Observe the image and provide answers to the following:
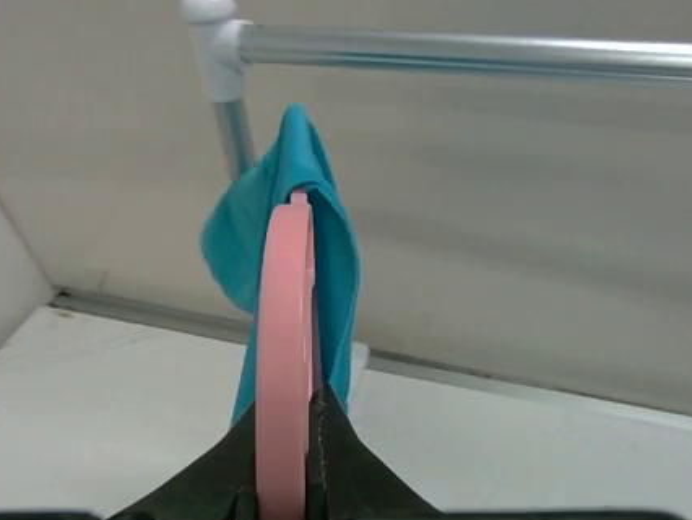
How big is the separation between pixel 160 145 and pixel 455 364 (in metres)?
0.444

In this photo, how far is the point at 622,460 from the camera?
2.190 feet

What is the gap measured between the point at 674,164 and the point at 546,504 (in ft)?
1.133

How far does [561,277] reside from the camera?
2.211 feet

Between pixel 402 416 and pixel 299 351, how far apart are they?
2.200 ft

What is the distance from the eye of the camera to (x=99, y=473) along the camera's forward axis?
723 mm

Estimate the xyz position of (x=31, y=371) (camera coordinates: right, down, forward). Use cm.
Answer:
(-44.1, 15.5, 87.0)

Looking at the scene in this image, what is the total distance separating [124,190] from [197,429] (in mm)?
314

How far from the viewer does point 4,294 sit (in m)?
0.936

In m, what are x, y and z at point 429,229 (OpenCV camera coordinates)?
(0.088, -0.031, 0.695)

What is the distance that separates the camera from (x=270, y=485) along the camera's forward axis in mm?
87

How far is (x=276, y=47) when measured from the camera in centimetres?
36.2

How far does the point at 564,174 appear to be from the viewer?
0.607 meters

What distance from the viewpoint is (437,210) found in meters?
0.675

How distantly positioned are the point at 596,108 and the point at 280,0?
0.293m

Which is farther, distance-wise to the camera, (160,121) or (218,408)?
(218,408)

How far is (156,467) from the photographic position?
0.723 metres

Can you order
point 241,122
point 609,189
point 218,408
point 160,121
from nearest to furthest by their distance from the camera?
1. point 241,122
2. point 609,189
3. point 160,121
4. point 218,408

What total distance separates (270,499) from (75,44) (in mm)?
717

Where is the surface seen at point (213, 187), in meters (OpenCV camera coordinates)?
(-0.156, -0.084, 0.756)

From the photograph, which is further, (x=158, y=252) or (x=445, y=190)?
(x=158, y=252)

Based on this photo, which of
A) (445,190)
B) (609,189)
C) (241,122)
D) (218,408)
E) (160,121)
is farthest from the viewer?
(218,408)

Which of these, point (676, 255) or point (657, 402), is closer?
point (676, 255)
